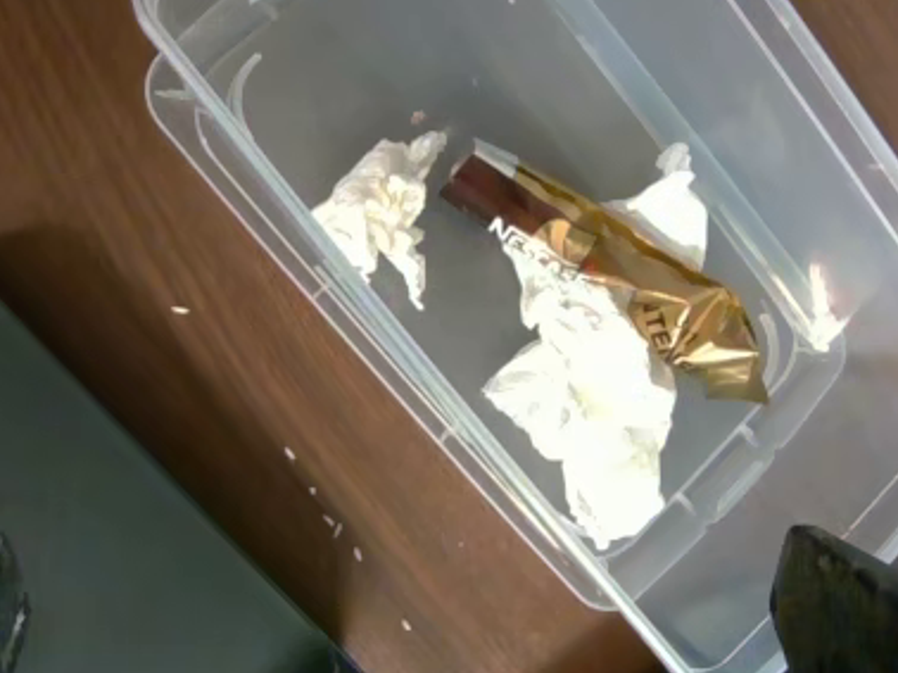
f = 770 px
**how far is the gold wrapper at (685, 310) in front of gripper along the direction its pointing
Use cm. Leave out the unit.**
22.2

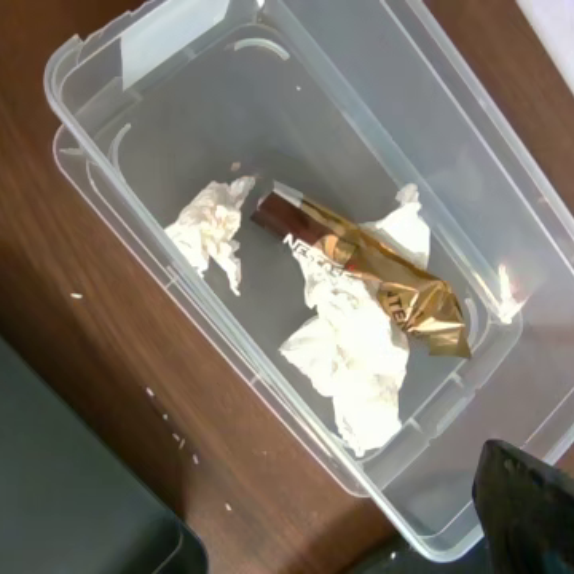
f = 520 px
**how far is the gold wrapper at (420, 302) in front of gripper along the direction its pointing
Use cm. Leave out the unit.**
22.2

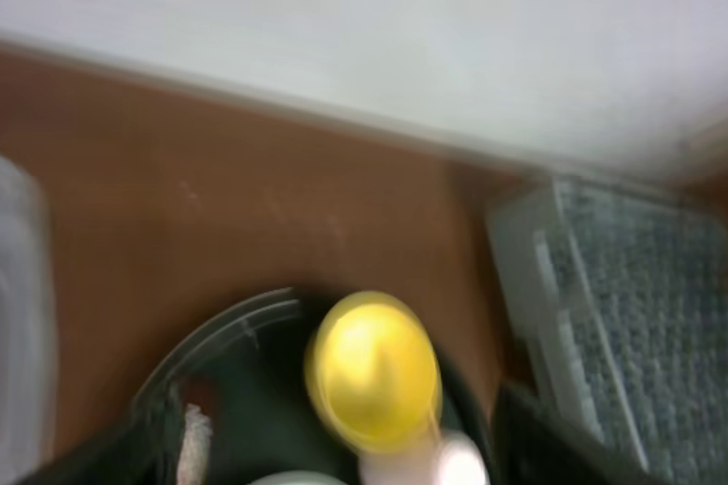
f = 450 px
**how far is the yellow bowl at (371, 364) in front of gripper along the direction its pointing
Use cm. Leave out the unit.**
26.0

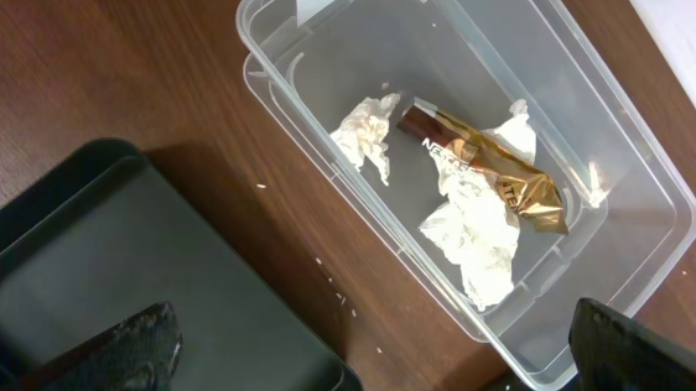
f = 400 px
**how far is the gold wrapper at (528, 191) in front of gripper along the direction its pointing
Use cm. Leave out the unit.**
22.3

